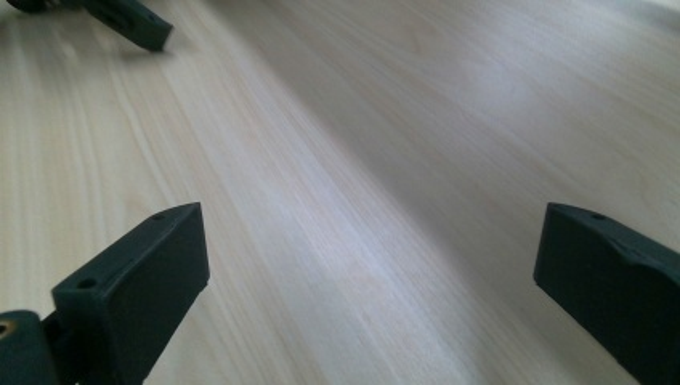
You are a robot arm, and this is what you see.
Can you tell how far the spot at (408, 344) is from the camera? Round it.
about 12 cm
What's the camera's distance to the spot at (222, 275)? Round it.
about 14 cm
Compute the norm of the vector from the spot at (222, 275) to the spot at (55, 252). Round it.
about 7 cm
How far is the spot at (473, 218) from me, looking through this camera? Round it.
about 14 cm
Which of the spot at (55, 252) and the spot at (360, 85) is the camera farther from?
the spot at (360, 85)
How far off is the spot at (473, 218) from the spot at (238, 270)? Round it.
about 10 cm
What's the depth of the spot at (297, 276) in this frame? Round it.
about 13 cm
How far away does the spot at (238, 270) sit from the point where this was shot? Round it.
about 14 cm
